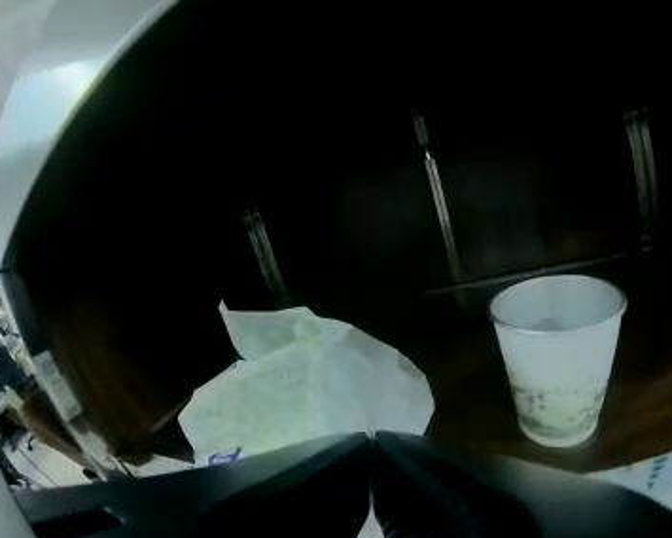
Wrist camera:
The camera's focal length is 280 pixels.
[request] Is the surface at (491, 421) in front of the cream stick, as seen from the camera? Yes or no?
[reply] This image doesn't seem to have a cream stick in it.
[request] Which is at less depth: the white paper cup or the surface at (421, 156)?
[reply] The white paper cup is the nearer one.
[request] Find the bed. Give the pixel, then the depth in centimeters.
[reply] No bed in view, so I can't say.
